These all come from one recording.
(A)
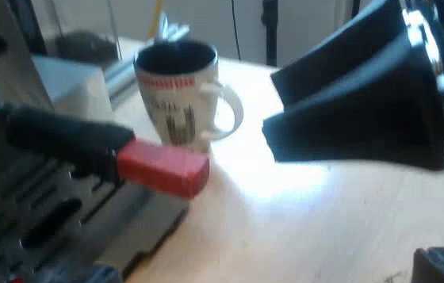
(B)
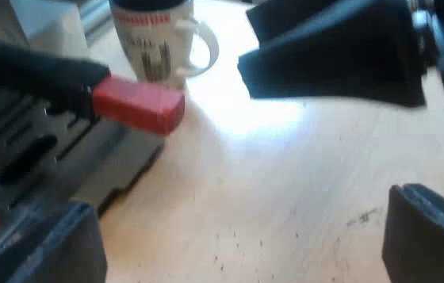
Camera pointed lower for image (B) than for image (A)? Yes
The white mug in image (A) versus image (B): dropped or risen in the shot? Dropped
